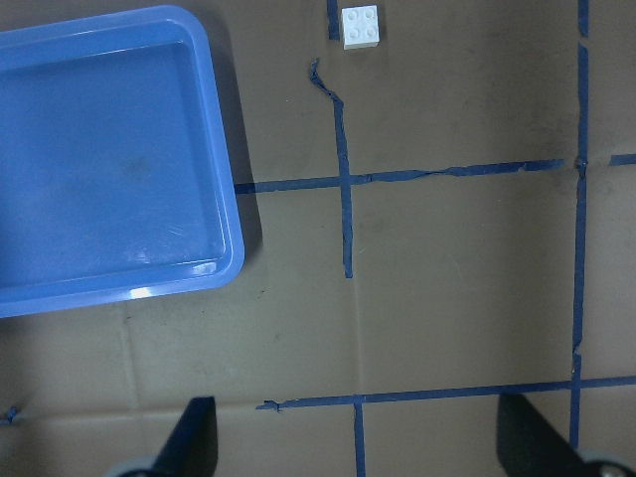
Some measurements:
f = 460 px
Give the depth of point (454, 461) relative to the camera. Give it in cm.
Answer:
52
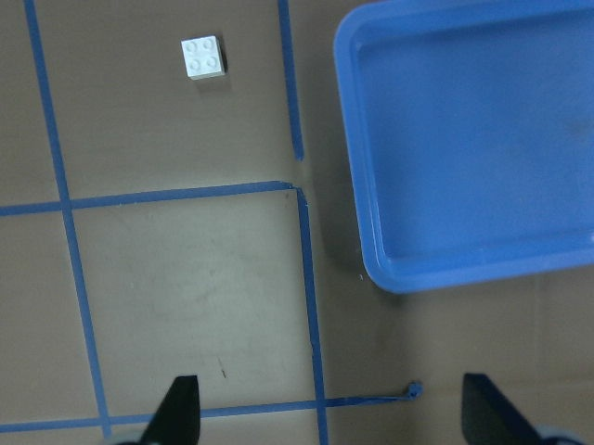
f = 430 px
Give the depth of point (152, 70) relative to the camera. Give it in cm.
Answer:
42
